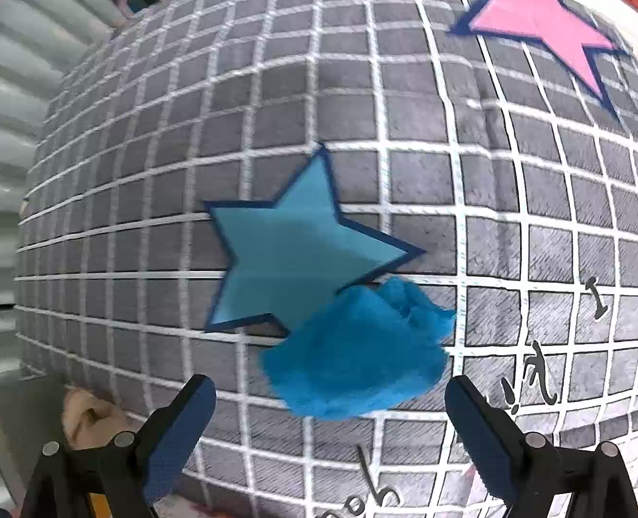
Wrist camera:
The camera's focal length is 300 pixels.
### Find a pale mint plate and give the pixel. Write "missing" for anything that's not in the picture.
missing

### Where in the image do you see the grey checked blanket, and how far from the camera (in cm)? Write "missing" for anything that's not in the picture.
[279, 110], 17.7 cm

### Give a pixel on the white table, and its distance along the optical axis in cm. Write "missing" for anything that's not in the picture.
missing

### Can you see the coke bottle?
No.

### Point to the printed blue star. Write "missing" for anything that's not in the picture.
[288, 259]

